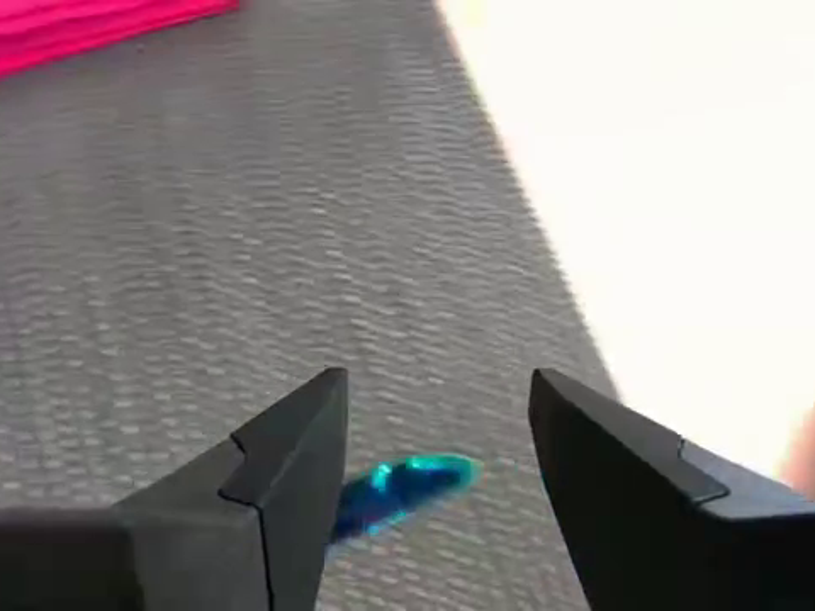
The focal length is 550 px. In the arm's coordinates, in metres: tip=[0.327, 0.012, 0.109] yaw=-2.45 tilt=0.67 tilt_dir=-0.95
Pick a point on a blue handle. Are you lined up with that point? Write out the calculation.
Blue handle: pixel (404, 486)
Spot straight below the gripper: (413, 441)
Gap right in the image ≈ -0.003 m
Gap up in the image ≈ -0.017 m
Image right, in the arm's axes = (cos(yaw), sin(yaw)) = (cos(-2.45), sin(-2.45)) = (-0.770, -0.638)
Image up, in the arm's axes = (-sin(yaw), cos(yaw)) = (0.638, -0.770)
Move = gap right * image right + gap up * image up = -0.003 * (-0.770, -0.638) + (-0.017) * (0.638, -0.770) = (-0.009, 0.015) m
New position = tip + move = (0.327, 0.012) + (-0.009, 0.015) = (0.318, 0.027) m
Length of the move = sqrt((-0.009)^2 + 0.015^2) = 0.017 m
Lined up (within 0.02 m)? 0.017 < 0.02, so yes
